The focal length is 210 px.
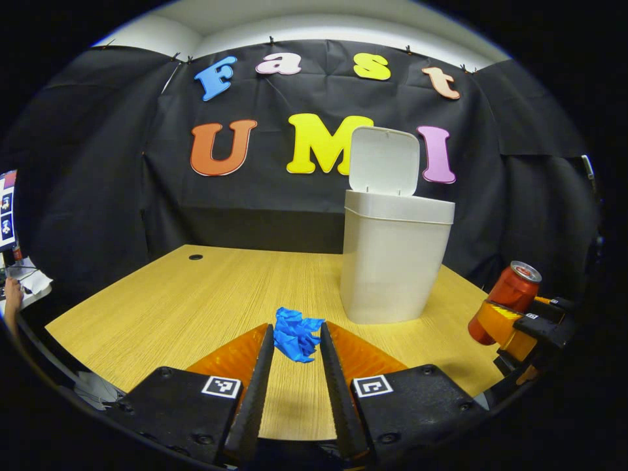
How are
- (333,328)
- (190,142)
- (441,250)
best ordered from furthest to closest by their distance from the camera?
1. (190,142)
2. (441,250)
3. (333,328)

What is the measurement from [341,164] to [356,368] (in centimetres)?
79.0

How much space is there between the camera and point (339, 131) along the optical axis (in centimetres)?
73.6

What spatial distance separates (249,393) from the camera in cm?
5.7

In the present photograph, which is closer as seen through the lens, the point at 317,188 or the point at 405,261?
the point at 405,261

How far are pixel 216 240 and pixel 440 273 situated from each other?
87.0cm

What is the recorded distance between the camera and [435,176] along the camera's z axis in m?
0.742

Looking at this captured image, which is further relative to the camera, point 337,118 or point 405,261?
point 337,118

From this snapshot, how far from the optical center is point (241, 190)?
75.6 cm

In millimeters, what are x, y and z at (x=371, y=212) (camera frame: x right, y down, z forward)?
(85, -38, 300)

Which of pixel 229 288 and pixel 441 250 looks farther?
pixel 229 288

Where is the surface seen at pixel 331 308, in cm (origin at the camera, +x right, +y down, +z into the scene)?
(3.9, 17.1, 40.8)

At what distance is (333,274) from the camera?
1.954 feet

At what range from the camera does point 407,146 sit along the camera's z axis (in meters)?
0.437

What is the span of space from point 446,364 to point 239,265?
600 millimetres

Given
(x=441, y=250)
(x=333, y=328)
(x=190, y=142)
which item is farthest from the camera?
(x=190, y=142)

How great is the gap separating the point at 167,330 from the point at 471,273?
3.552ft

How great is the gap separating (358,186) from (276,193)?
0.387 meters

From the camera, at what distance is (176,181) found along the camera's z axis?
0.719 metres

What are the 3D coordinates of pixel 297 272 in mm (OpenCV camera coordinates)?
(-48, 122, 599)

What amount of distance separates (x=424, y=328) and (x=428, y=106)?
103.5 cm

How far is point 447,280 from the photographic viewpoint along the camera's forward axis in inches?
22.04

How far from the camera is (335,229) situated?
796 millimetres
